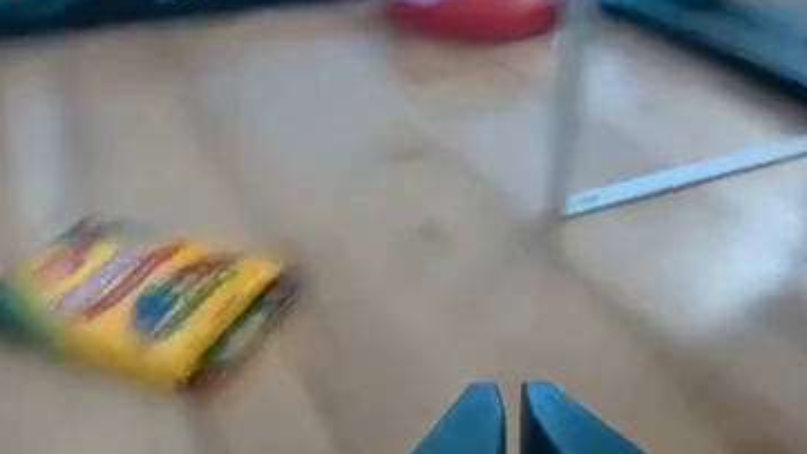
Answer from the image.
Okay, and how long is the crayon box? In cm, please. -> It's 11.1 centimetres long.
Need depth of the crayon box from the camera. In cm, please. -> The depth is 27.9 centimetres.
